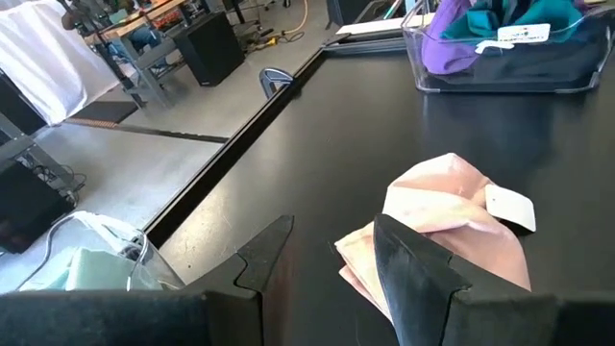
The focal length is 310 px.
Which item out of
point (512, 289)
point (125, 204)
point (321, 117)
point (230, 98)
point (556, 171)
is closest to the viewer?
point (512, 289)

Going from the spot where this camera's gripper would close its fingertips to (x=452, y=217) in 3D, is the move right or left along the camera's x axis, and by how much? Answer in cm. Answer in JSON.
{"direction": "right", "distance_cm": 11.1}

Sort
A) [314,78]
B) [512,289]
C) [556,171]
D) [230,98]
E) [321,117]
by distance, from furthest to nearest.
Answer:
[230,98], [314,78], [321,117], [556,171], [512,289]

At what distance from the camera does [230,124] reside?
297.8 cm

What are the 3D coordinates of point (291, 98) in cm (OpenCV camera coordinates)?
(-3.8, -16.3, 65.8)

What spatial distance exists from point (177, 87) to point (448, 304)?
15.551ft

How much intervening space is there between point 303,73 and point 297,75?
19mm

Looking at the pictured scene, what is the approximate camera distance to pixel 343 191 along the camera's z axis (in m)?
0.405

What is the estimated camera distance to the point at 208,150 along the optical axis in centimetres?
268.9

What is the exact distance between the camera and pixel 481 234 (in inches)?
10.16

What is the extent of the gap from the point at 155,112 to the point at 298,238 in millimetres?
3994

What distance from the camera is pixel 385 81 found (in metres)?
0.586

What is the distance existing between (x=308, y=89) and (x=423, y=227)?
466 millimetres

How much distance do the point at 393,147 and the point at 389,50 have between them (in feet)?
1.130

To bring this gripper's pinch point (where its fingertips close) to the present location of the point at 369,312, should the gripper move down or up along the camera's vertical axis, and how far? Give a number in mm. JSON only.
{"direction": "down", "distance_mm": 105}

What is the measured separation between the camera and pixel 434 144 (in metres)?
0.418

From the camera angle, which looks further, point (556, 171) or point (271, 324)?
point (556, 171)

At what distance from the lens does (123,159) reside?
3105 mm

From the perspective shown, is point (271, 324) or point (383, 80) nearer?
point (271, 324)

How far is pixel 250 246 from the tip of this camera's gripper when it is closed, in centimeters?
4.1

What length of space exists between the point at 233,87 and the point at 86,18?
1702mm

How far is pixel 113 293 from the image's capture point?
3.6 cm

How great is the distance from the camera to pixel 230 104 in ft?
10.928

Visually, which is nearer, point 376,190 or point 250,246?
point 250,246

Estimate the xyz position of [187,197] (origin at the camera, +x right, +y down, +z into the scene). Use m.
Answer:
(-0.190, 0.034, 0.485)

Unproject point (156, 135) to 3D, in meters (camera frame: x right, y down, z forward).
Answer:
(-1.630, -0.434, 3.291)

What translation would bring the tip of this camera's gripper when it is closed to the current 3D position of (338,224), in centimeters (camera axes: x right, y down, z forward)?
(2.4, 3.8, 25.8)
